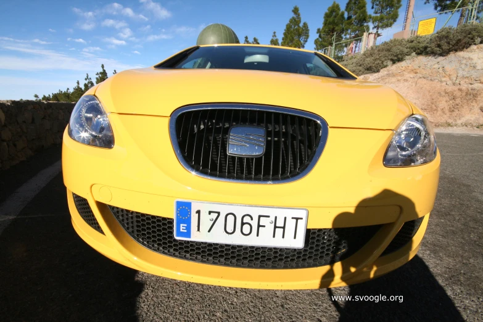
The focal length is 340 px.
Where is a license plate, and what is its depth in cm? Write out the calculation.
Location: (240, 224)
Edges: (175, 219), (306, 229)
Apparent size = sqrt((306 - 175)**2 + (229 - 219)**2) = 131 px
True size ~ 49.1 cm
Distance = focal length * true size / apparent size = 340 * 49.1 / 131 = 127.4 cm
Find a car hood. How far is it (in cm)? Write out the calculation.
Location: (258, 92)
Edges: (98, 87), (409, 104)
Apparent size = sqrt((409 - 98)**2 + (104 - 87)**2) = 311 px
True size ~ 136.1 cm
Distance = focal length * true size / apparent size = 340 * 136.1 / 311 = 148.8 cm
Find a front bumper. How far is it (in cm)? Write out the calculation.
Location: (318, 194)
Edges: (68, 190), (426, 212)
Apparent size = sqrt((426 - 68)**2 + (212 - 190)**2) = 359 px
True size ~ 138.7 cm
Distance = focal length * true size / apparent size = 340 * 138.7 / 359 = 131.4 cm
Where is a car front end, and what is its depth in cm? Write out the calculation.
Location: (250, 176)
Edges: (62, 163), (435, 188)
Apparent size = sqrt((435 - 62)**2 + (188 - 163)**2) = 374 px
True size ~ 149.7 cm
Distance = focal length * true size / apparent size = 340 * 149.7 / 374 = 136.1 cm
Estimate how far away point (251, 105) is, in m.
1.362
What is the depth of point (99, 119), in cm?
145.1
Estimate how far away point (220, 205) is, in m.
1.238
